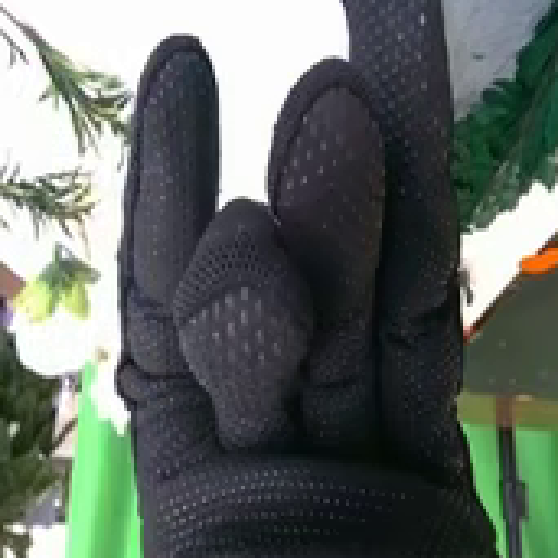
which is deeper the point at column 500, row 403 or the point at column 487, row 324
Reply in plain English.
Out of the point at column 500, row 403 and the point at column 487, row 324, the one further from the camera is the point at column 500, row 403.
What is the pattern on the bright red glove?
The glove is black, with small light dots.
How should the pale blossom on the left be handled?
Hold it gently by the stem so that its petals are not crushed.
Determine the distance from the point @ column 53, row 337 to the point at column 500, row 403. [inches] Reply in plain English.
The actual distance between the point @ column 53, row 337 and the point at column 500, row 403 is close to 14.8 inches.
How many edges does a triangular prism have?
A triangular prism has nine edges.
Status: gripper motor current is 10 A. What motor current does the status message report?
The reported gripper motor current is 10 A.
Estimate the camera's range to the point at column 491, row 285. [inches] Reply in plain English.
From the viewpoint of this photo, the point at column 491, row 285 is 7.9 inches away.
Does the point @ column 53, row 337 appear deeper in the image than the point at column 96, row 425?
nope
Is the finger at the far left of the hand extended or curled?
Extended
